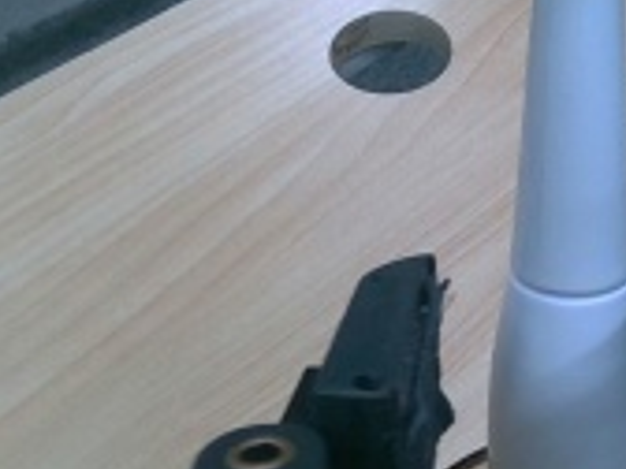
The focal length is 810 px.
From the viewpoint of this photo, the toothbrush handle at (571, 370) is 0.08 metres away.
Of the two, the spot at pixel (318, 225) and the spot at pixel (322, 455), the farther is the spot at pixel (318, 225).
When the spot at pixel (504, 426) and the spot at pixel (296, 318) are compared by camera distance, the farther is the spot at pixel (296, 318).
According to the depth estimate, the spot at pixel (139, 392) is 0.26 metres from the camera.
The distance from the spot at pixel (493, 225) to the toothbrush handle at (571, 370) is 0.19 metres.
